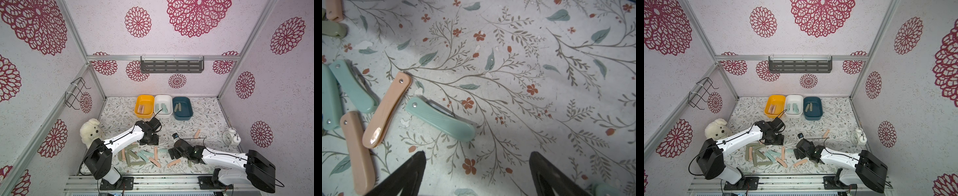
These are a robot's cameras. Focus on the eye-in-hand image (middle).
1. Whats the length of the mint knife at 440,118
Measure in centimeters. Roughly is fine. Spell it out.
Ten centimetres.
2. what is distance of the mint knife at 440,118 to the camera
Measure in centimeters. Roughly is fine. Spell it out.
Fourteen centimetres.
